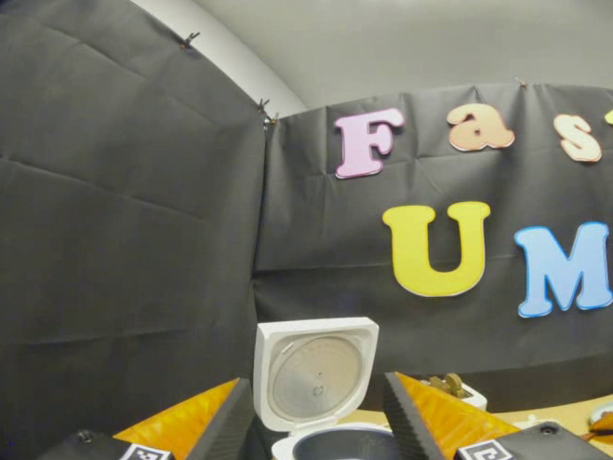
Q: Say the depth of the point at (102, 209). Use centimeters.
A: Around 61.6 cm.
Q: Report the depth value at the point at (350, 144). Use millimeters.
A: 1222 mm or so.
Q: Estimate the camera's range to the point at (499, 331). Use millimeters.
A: That's 725 mm.
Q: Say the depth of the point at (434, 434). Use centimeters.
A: Maybe 7.4 cm.
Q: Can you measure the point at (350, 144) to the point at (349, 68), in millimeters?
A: They're about 1979 mm apart.
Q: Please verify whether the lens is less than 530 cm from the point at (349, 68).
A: Yes
